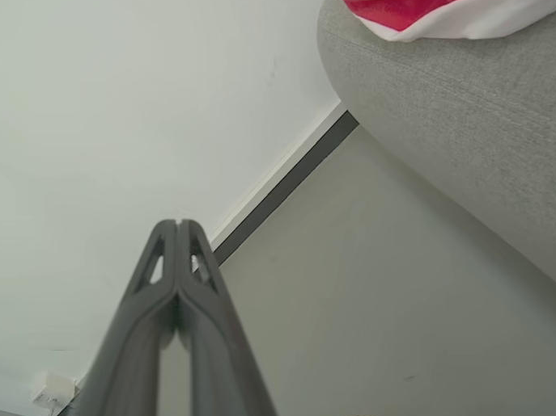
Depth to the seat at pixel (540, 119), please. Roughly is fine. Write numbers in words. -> two hundred twenty-three millimetres
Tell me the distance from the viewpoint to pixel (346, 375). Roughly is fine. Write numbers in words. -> five hundred eighty-one millimetres
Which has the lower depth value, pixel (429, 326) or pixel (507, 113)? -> pixel (507, 113)
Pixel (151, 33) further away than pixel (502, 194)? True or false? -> true
